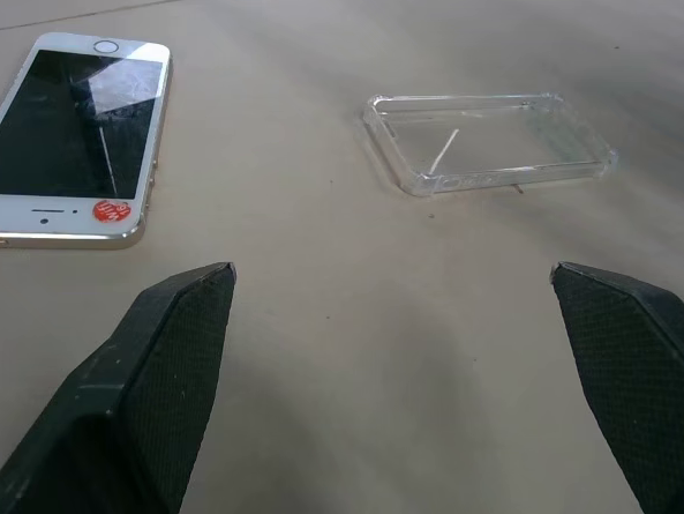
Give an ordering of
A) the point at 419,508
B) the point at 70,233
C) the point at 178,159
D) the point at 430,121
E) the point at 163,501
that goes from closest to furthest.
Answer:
the point at 163,501, the point at 419,508, the point at 70,233, the point at 178,159, the point at 430,121

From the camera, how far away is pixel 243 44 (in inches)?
9.27

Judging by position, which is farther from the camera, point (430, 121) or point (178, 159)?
point (430, 121)

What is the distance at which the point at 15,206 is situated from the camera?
0.143 meters

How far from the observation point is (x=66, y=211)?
145 mm

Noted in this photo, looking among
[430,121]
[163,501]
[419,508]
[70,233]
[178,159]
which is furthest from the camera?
[430,121]

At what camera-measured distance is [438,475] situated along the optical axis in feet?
0.382

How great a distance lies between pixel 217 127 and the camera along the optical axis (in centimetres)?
19.3

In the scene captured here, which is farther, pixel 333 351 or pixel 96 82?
pixel 96 82

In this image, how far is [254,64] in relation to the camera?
227mm

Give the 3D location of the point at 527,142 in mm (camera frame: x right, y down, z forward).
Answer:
(94, -58, 227)

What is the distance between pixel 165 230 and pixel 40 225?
0.036 metres

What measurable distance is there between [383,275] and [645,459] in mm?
100

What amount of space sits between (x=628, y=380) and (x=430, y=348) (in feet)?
0.242

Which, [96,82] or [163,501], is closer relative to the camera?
[163,501]

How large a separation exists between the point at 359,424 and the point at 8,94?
18.0cm

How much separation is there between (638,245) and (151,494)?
20.7 cm

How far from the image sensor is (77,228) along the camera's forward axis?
14.2cm

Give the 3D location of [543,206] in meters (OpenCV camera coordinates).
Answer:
(0.090, -0.023, 0.200)

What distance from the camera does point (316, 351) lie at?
133 mm

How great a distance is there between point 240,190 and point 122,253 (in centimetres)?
4.8

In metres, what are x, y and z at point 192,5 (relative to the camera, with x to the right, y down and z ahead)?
(-0.082, -0.139, 0.250)

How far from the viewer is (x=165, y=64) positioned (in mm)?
205
